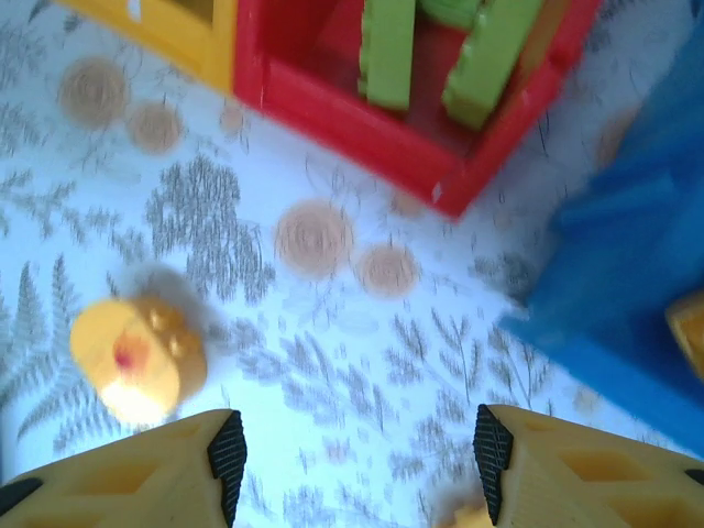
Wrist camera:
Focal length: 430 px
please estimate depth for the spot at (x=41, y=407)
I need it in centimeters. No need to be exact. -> 23
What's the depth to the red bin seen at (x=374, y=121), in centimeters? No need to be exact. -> 18
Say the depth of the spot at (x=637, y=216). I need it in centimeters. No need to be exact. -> 13
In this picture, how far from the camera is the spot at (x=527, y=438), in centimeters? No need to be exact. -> 7
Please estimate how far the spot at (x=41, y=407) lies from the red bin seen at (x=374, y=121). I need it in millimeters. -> 232
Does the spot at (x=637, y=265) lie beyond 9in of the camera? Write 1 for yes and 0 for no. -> 0
